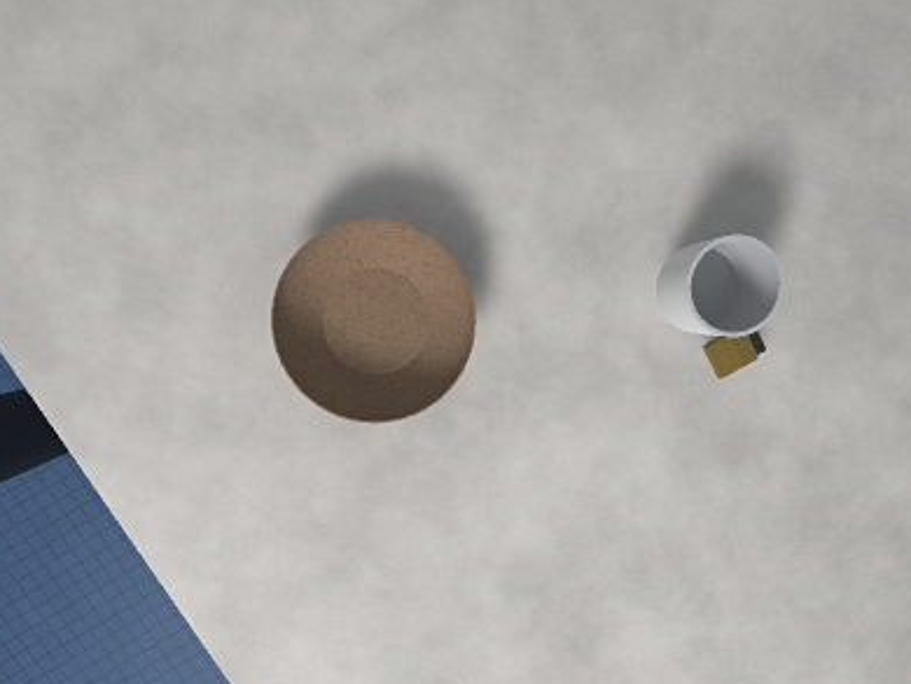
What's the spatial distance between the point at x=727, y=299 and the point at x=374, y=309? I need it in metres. 0.226m
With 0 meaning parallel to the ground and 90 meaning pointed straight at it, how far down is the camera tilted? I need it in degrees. 85°
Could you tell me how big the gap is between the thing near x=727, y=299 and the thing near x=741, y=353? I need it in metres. 0.005m
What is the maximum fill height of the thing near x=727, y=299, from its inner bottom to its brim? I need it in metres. 0.051m
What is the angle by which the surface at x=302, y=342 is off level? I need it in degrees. 45°
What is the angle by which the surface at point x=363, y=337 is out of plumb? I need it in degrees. 90°
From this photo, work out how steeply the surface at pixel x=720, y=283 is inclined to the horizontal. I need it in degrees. 0°
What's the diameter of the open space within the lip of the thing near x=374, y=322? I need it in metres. 0.116m
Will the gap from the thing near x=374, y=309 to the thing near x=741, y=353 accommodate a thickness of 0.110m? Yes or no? yes
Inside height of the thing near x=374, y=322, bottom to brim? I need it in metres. 0.032m
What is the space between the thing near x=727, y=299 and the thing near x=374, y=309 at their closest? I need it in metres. 0.120m
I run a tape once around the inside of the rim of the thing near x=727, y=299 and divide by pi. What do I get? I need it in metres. 0.053m
